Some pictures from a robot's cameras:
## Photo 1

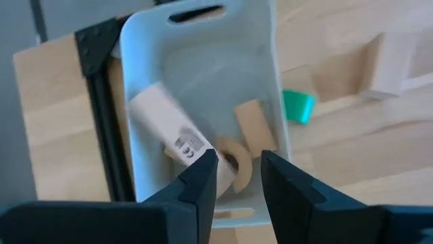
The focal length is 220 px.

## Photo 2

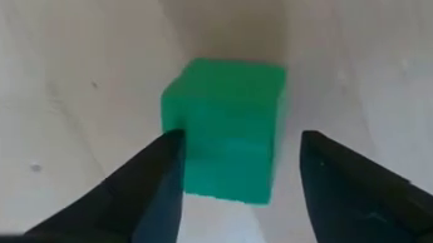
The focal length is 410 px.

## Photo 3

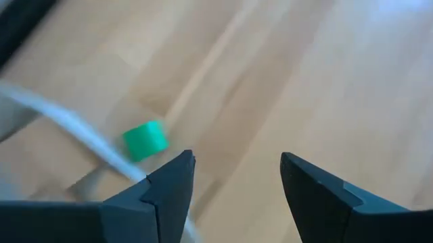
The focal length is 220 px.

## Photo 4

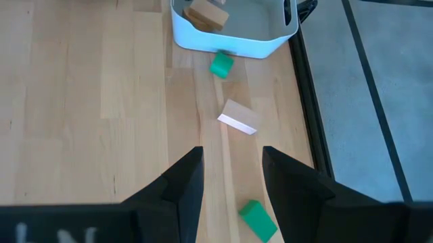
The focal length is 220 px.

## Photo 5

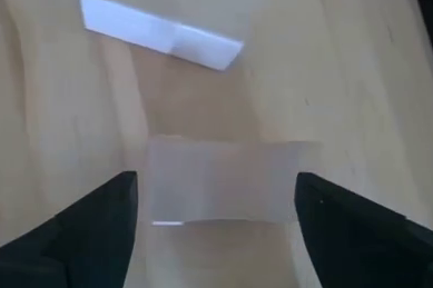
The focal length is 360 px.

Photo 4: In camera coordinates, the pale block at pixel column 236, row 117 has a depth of 33 centimetres.
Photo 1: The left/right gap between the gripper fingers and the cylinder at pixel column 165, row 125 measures 6 centimetres left.
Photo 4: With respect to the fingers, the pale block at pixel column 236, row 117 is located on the right.
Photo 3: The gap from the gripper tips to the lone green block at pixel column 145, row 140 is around 13 centimetres.
